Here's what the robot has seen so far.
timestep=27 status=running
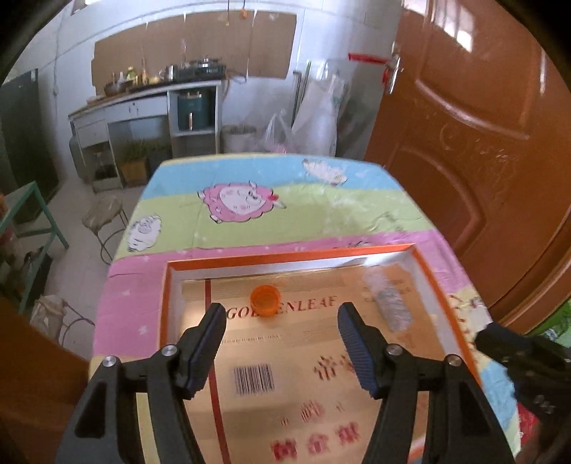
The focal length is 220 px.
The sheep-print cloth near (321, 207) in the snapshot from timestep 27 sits 336 mm from the camera.
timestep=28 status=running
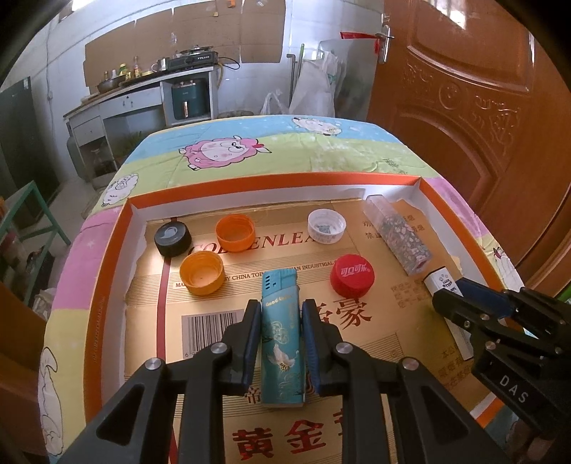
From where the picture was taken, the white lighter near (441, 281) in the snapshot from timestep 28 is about 136 mm away.
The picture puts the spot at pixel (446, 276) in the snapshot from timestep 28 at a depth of 139 mm.
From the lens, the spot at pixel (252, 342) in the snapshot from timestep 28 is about 87 mm away.
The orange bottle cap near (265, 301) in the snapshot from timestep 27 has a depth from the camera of 208 mm.
